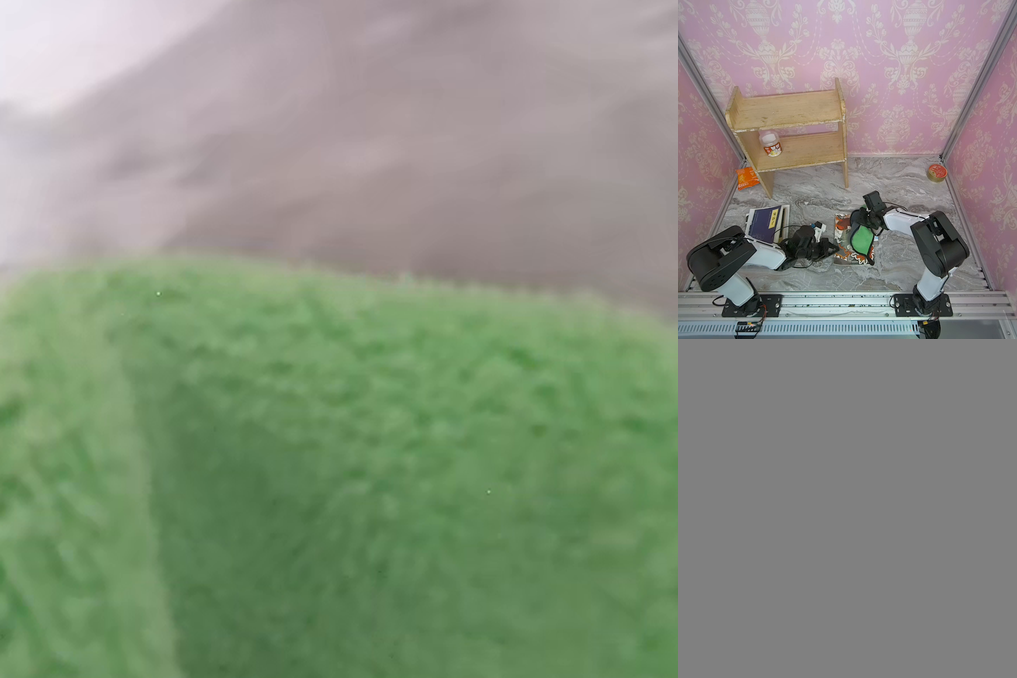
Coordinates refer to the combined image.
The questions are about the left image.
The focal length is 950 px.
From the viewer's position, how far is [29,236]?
0.104 m

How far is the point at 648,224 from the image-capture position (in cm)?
9.1

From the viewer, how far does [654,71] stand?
9.2cm

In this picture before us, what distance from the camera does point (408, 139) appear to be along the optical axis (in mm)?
96

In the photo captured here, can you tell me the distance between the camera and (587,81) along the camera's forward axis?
0.093 metres

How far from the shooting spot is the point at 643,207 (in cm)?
9.2

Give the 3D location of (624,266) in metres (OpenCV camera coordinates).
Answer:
(0.022, -0.005, 0.092)

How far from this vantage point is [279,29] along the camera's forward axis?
99mm

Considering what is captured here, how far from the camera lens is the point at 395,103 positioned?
9.6 cm

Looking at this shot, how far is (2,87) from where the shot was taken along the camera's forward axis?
0.105m
